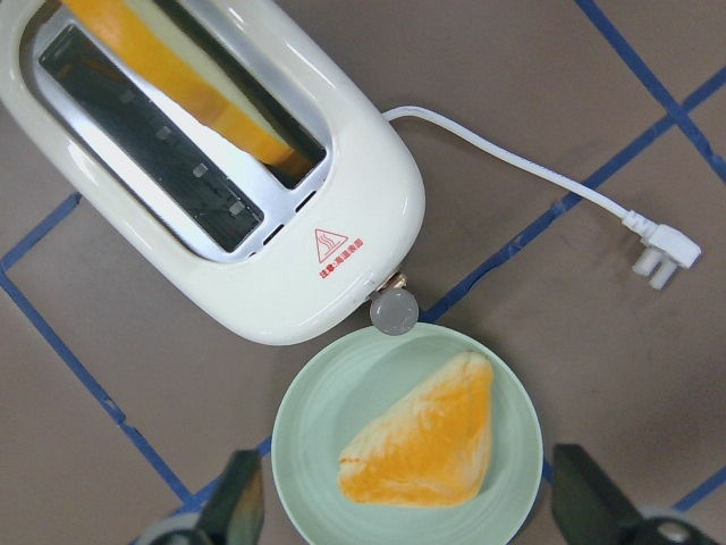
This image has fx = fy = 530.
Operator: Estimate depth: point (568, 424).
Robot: 40.1 cm
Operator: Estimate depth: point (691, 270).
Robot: 38.7 cm
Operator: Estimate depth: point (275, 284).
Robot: 24.7 cm
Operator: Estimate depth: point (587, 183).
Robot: 38.7 cm
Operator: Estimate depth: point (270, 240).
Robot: 24.6 cm
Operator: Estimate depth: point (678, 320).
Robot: 39.1 cm
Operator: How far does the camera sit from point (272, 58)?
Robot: 23.9 cm
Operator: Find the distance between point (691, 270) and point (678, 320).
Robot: 3.8 cm
